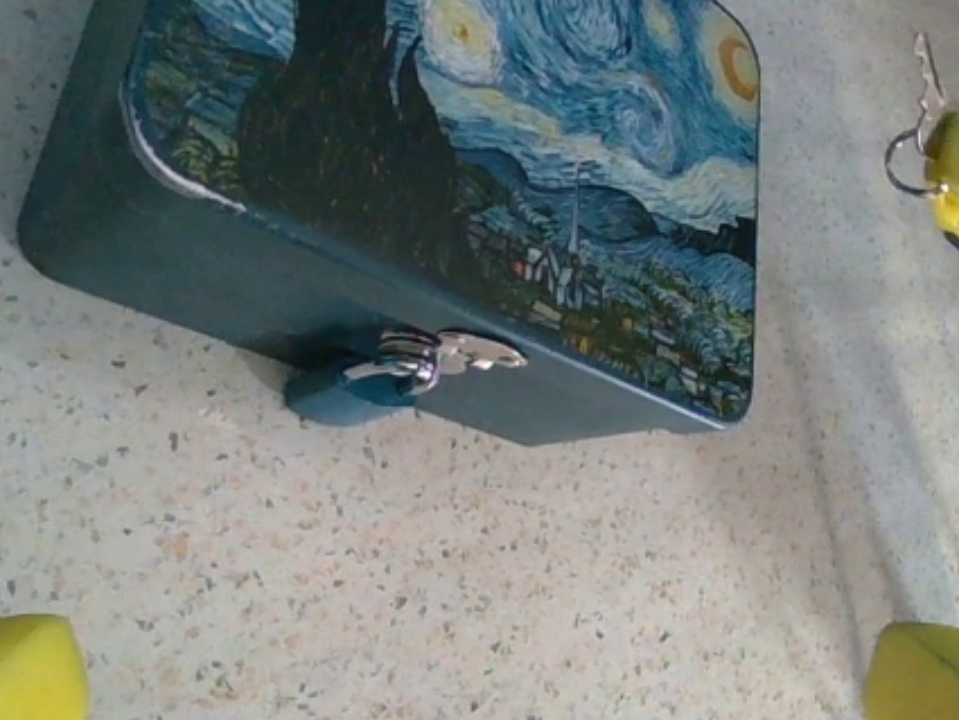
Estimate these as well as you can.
In your own frame, how far and which ways do you need to move to touch the tin located at x=414, y=95? I need it in mm.
Answer: It's 13 mm left, 37 mm up and 111 mm forward.
